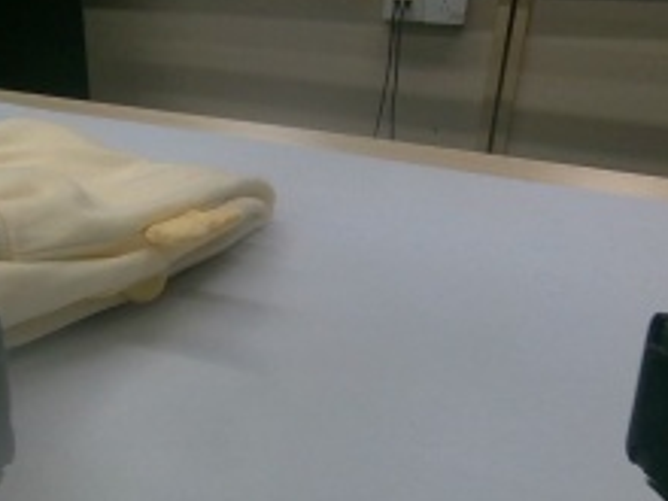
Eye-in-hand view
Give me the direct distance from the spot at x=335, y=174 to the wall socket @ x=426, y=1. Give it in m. roughly 1.124 m
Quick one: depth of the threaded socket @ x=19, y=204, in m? I can't spot any threaded socket.
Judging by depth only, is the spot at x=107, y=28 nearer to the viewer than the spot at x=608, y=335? no
